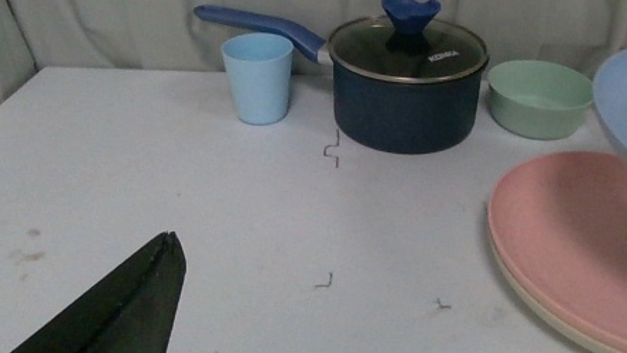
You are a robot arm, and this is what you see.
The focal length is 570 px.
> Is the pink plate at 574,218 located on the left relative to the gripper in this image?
No.
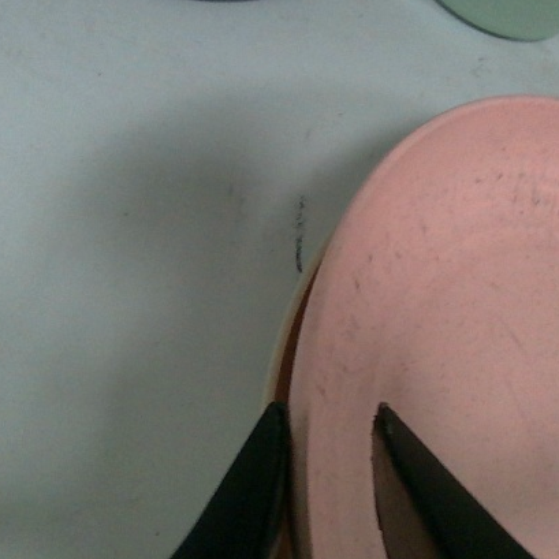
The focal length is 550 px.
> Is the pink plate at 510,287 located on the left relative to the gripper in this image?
No.
